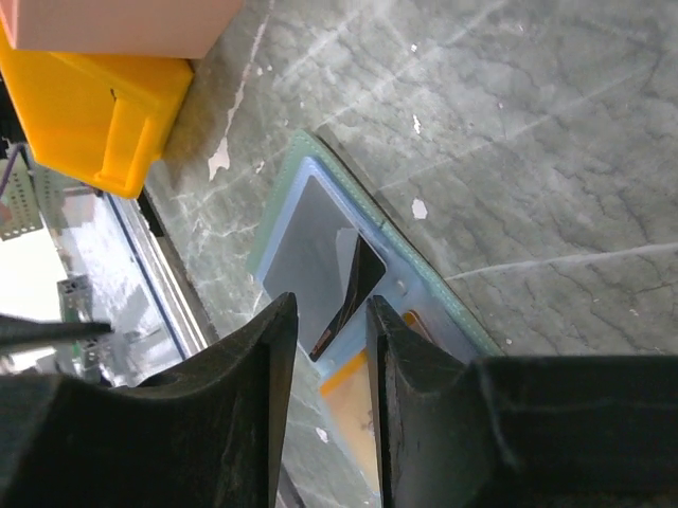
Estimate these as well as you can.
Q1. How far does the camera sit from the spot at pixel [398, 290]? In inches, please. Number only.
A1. 6.5

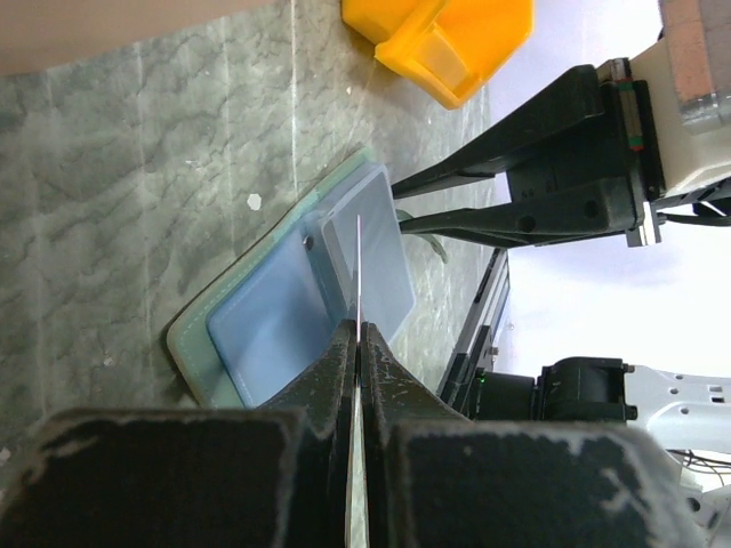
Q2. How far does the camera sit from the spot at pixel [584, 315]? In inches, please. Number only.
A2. 27.6

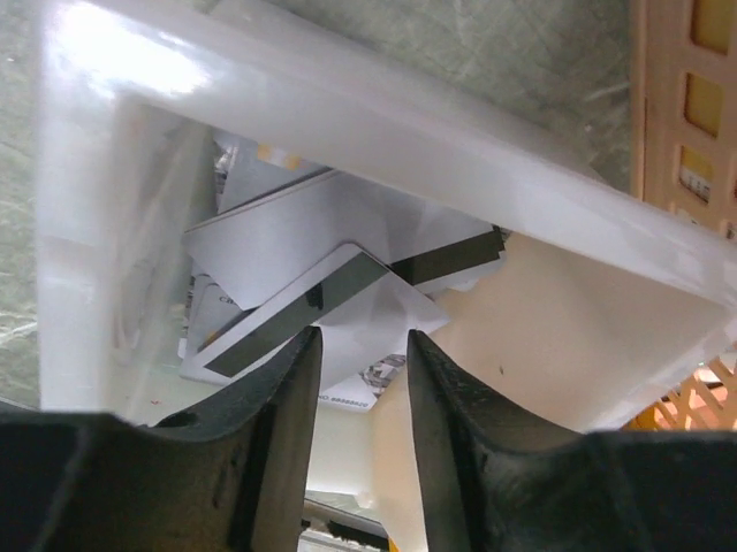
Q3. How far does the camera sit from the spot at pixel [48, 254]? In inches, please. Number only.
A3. 2.5

